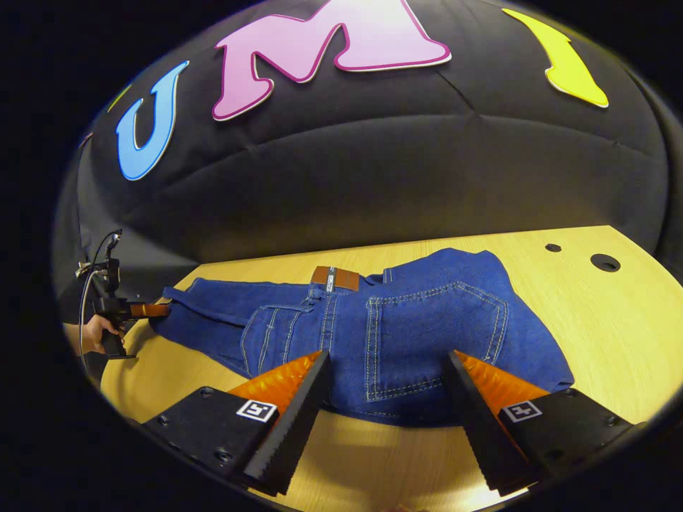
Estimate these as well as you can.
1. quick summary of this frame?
A pair of blue jeans lies on a light wood table between two orange-padded gripper fingers, with a hand holding another gripper at the left and colorful letters on a black backdrop.
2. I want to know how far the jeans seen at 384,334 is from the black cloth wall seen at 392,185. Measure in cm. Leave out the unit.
24.8
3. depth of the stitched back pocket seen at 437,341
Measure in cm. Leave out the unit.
16.4
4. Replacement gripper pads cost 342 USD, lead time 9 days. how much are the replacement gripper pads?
The replacement gripper pads cost 342 USD.
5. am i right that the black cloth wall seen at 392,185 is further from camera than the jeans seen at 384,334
Yes.
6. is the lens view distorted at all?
Yes, it has strong fisheye distortion with black corners.
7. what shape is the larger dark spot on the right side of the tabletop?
Round, slightly oval
